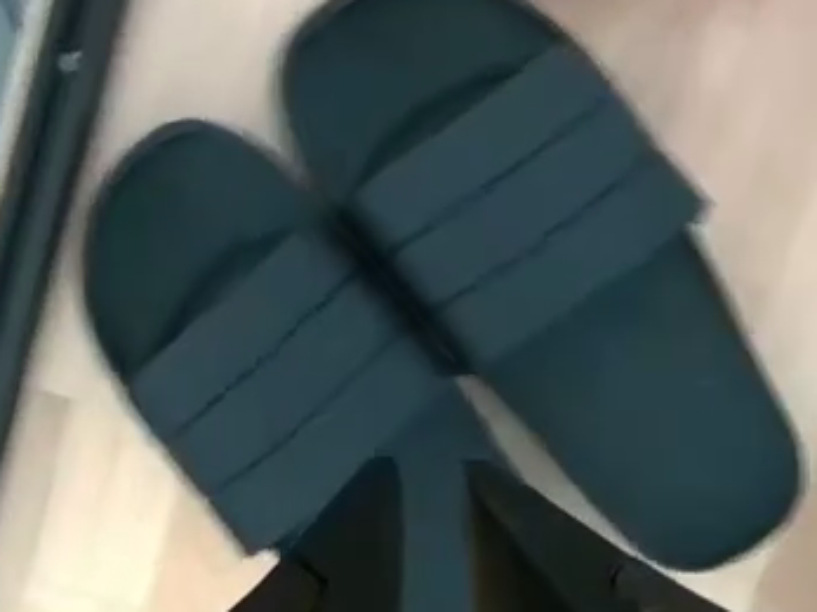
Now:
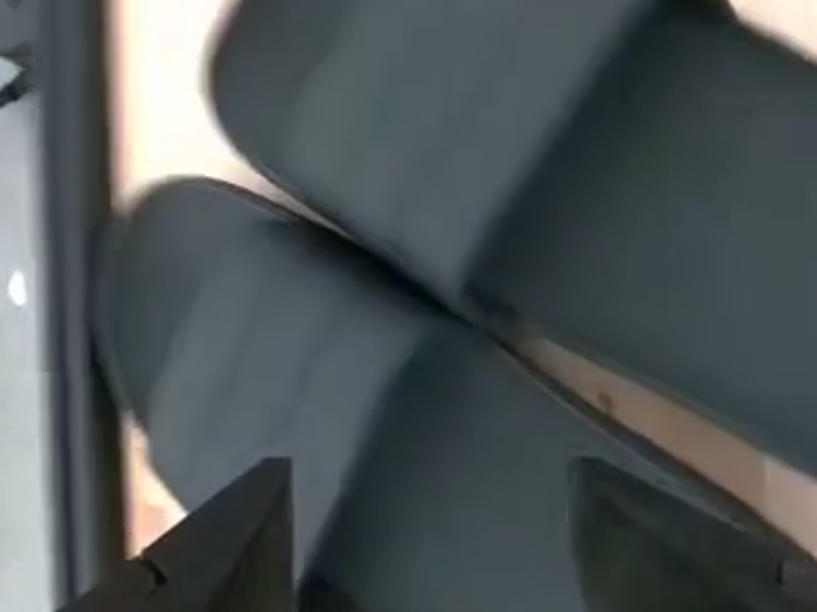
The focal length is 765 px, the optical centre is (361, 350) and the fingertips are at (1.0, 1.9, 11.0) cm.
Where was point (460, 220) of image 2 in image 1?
[511, 323]
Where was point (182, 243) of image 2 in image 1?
[217, 202]
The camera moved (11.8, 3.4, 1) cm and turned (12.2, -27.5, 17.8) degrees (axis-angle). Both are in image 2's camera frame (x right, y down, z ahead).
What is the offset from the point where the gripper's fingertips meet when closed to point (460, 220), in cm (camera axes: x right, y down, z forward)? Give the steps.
Same point in image 1: (511, 323)
Lens distortion: small
Without the rotation = (511, 323) rotated by (-12.2, 27.5, -17.8) degrees = (977, 377)
Disparity in x = 977 - 460 = 517 px
Pixels from centre = 977 - 361 = 616 px
Depth = (focal length * move right - pixels from centre * move ahead) / disparity = (765 * 11.8 - 616 * 1) / 517 = (9027 - 616) / 517 = 8411 / 517 = 16.3 cm
Right of the camera = (x - centre x) * depth / focal length = (460 - 361) * 16.3 / 765 = 2.1 cm
Down from the camera = (y - centre y) * depth / focal length = (220 - 350) * 16.3 / 765 = -2.8 cm
Offset = (right, down, depth) - fingertips = (2.1, -2.8, 16.3) - (1.0, 1.9, 11.0) = (1.1, -4.7, 5.3) cm
Between the fingers? no
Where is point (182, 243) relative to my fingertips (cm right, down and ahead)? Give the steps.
Same point in image 1: (217, 202)
Lens distortion: small
Without the rotation = (217, 202) rotated by (-12.2, 27.5, -17.8) degrees = (574, 359)
Disparity in x = 574 - 182 = 392 px
Pixels from centre = 574 - 361 = 213 px
Depth = (focal length * move right - pixels from centre * move ahead) / disparity = (765 * 11.8 - 213 * 1) / 392 = (9027 - 213) / 392 = 8814 / 392 = 22.5 cm
Right of the camera = (x - centre x) * depth / focal length = (182 - 361) * 22.5 / 765 = -5.3 cm
Down from the camera = (y - centre y) * depth / focal length = (243 - 350) * 22.5 / 765 = -3.1 cm
Offset = (right, down, depth) - fingertips = (-5.3, -3.1, 22.5) - (1.0, 1.9, 11.0) = (-6.3, -5.0, 11.5) cm
Between the fingers? no
